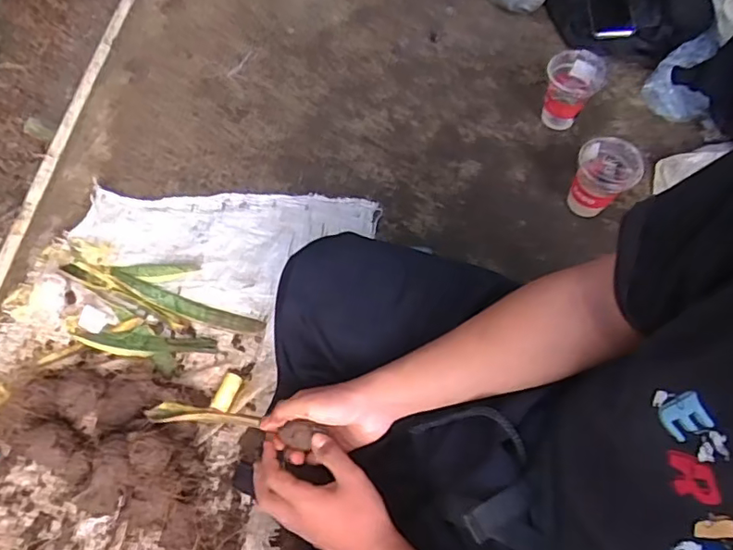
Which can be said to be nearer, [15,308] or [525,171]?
[15,308]

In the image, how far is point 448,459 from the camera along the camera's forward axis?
0.530 m

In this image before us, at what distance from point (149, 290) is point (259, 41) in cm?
55.6

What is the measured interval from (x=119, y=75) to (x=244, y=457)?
75.8cm

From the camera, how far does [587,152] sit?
0.869 metres

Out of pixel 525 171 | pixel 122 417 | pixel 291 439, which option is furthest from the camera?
pixel 525 171

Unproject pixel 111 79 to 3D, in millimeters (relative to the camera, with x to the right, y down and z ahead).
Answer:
(-479, -368, 1055)

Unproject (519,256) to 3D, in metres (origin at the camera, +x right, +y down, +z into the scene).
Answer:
(0.245, -0.030, 0.900)

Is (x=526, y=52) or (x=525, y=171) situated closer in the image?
(x=525, y=171)

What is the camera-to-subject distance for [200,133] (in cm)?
100.6

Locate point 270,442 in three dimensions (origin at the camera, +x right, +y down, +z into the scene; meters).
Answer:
(-0.098, 0.171, 0.573)

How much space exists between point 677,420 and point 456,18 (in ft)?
3.435

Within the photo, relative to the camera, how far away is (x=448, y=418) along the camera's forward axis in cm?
54.9

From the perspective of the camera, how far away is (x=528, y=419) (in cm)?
51.5

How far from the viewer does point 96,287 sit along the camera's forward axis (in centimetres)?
85.3

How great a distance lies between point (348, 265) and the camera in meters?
0.635

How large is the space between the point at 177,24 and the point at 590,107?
0.828 metres

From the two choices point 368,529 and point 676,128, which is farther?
point 676,128

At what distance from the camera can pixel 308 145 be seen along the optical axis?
987 mm

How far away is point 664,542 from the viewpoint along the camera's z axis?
329mm

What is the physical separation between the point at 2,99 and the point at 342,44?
63.8 centimetres

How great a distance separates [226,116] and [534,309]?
2.469 feet

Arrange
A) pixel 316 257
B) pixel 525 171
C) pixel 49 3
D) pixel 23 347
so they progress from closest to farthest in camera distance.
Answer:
pixel 316 257, pixel 23 347, pixel 525 171, pixel 49 3
